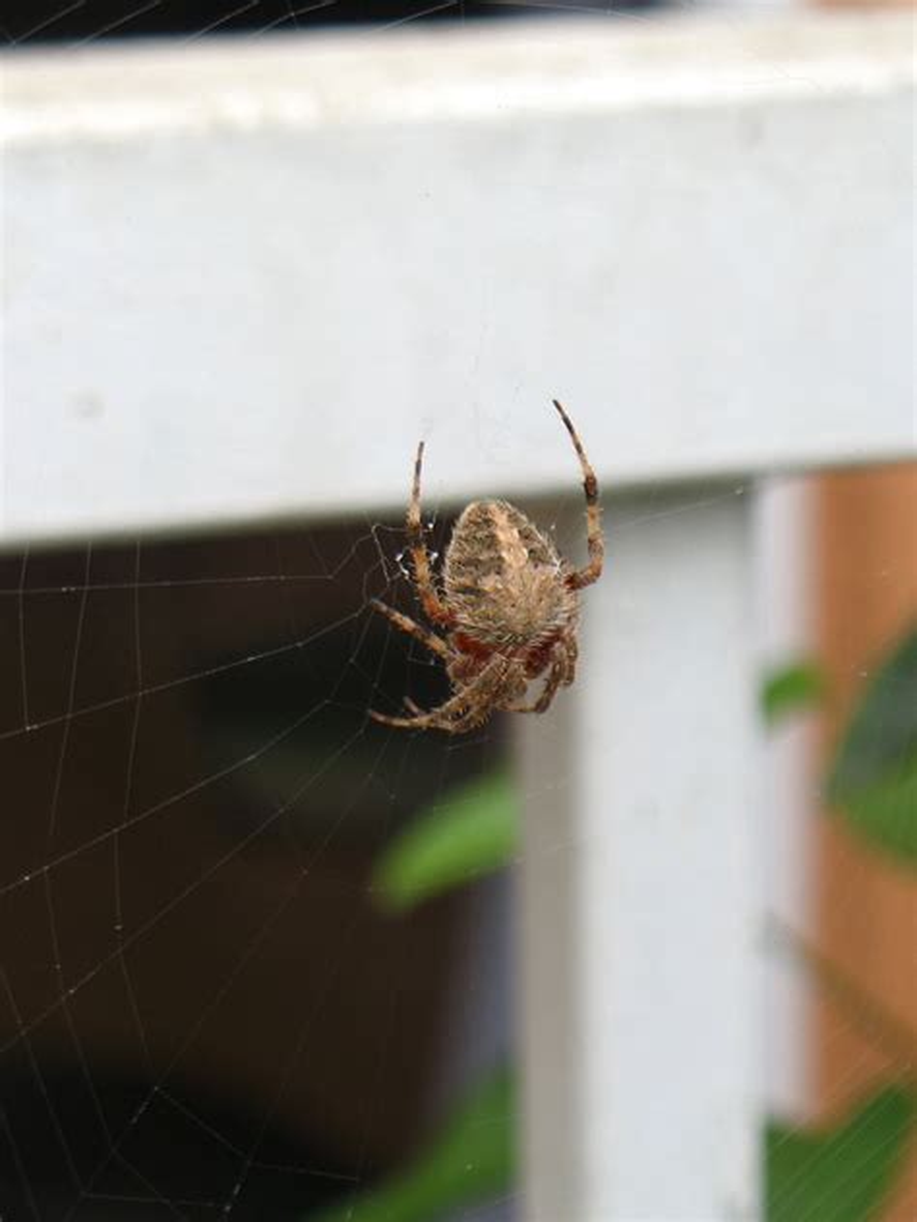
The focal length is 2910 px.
How long is the spider at (498, 606) in actual size?
Roughly 1.1 in at its longest.
